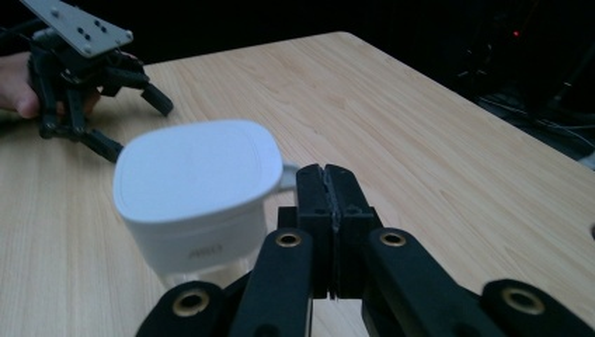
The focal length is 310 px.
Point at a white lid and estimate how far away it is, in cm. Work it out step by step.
Location: (199, 169)
Edges: (114, 185), (281, 156)
Span in pixels = √((281 − 114)² + (185 − 156)²) = 169 px
True span ≈ 8.6 cm
Distance = focal length × true span ÷ span in pixels = 310 × 8.6 ÷ 169 = 15.8 cm
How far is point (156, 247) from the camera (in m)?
0.146
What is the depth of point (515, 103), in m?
1.779
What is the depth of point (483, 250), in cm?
26.5
